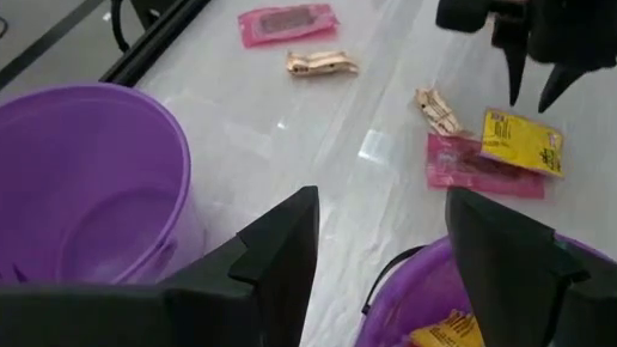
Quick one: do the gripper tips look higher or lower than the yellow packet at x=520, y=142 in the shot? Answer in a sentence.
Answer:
The gripper tips are lower in the shot.
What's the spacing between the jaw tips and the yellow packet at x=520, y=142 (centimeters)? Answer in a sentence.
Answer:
The gap between the jaw tips and the yellow packet at x=520, y=142 is about 30.9 centimetres.
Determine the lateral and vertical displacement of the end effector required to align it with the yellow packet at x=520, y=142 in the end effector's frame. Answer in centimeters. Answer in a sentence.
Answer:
Move the gripper 15.5 centimetres to the right and 7.3 centimetres down.
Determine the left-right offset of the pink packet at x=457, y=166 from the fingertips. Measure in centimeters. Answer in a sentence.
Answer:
Centering the tool tip on the pink packet at x=457, y=166 calls for a sideways translation of 9.1 centimetres to the right.
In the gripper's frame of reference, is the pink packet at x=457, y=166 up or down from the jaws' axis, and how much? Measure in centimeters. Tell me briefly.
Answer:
You'd move 9.1 centimetres down.
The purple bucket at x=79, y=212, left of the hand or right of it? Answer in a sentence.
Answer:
For alignment with the purple bucket at x=79, y=212, the direction of travel is left.
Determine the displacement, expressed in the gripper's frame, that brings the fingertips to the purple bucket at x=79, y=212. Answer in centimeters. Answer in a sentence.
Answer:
Go 22.4 centimetres to the left, 9.9 centimetres down and 16.8 centimetres forward.
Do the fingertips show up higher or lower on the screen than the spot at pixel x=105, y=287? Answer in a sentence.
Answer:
The fingertips are higher in the picture.
